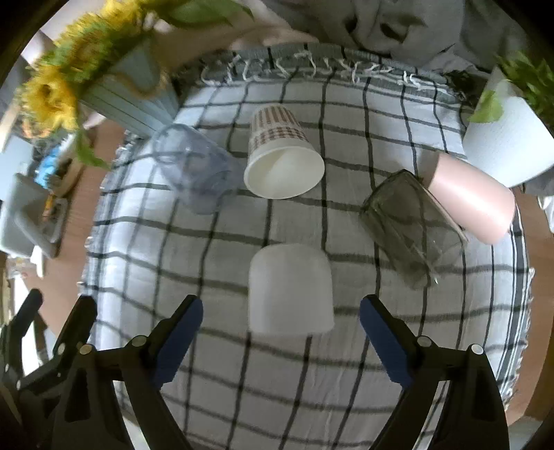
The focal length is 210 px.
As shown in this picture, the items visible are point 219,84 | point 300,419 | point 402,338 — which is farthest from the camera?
point 219,84

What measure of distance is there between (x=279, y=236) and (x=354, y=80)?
27.7 cm

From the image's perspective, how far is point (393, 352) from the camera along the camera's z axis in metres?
0.069

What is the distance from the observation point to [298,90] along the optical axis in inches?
10.48

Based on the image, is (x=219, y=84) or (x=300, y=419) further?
(x=219, y=84)

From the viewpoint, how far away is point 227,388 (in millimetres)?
181

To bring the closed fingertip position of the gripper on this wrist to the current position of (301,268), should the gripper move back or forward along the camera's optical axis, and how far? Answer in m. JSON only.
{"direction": "forward", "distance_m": 0.021}

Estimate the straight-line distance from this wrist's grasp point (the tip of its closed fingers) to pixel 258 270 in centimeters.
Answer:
3.7

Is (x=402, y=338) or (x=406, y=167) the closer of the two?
(x=402, y=338)

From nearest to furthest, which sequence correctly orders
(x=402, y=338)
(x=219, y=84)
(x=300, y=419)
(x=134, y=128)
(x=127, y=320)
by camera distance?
(x=402, y=338) < (x=300, y=419) < (x=127, y=320) < (x=134, y=128) < (x=219, y=84)

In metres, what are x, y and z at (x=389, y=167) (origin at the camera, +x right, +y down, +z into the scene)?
(0.129, -0.083, 0.219)

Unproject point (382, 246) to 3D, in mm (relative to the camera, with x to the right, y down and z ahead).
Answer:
(99, 9, 191)

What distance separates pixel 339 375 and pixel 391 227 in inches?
5.81

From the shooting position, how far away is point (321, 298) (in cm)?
14.6

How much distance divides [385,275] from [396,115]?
22.8 centimetres

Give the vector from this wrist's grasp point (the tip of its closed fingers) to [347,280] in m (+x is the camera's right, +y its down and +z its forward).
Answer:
(0.064, 0.005, 0.066)

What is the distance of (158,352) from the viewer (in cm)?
6.3

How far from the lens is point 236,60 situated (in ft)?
0.875

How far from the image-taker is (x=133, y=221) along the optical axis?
0.812 feet

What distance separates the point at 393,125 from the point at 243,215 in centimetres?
23.3

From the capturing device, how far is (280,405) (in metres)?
0.169

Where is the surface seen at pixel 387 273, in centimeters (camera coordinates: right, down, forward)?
(10.6, 3.6, 19.1)

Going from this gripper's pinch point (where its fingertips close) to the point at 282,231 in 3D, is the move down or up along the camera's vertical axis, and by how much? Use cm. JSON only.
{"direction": "up", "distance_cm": 4.3}

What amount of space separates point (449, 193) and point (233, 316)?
0.815 feet

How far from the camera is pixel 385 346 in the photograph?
0.249 ft

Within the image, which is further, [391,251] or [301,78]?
[301,78]

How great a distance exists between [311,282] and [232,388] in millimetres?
152
